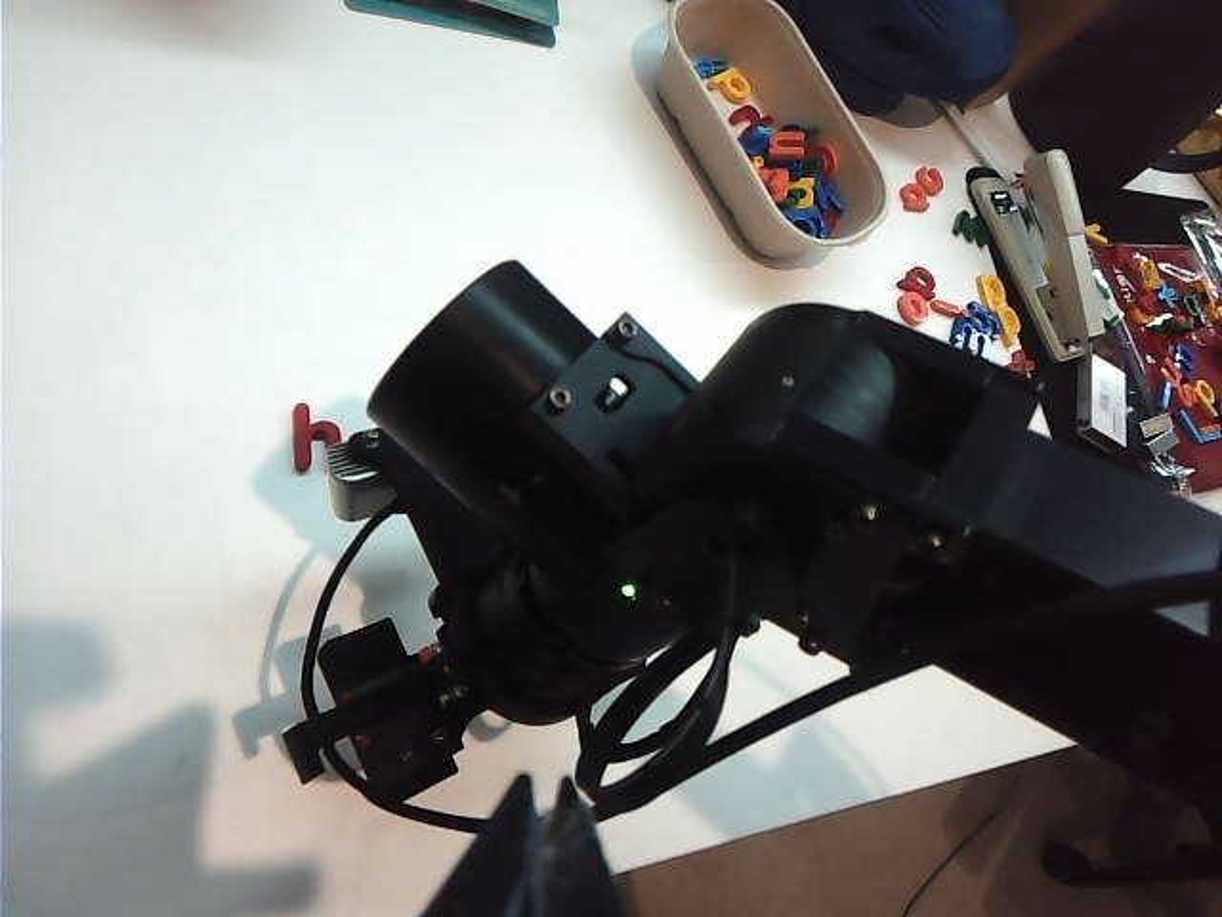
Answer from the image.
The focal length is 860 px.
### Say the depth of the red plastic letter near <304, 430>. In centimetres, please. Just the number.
40.3

